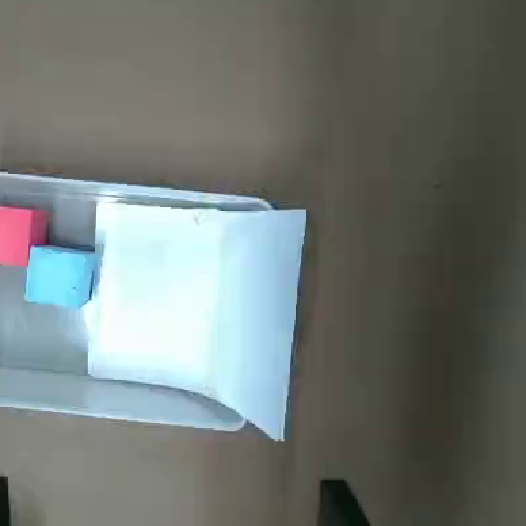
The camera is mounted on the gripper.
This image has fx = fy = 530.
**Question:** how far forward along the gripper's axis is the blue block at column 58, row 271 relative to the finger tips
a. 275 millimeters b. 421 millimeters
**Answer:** b

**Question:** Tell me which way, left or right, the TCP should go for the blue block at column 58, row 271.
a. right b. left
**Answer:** b

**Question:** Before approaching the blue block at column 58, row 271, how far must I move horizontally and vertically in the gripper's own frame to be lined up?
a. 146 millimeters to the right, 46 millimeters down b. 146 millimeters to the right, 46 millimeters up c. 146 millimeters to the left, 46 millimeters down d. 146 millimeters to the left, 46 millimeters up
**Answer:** d

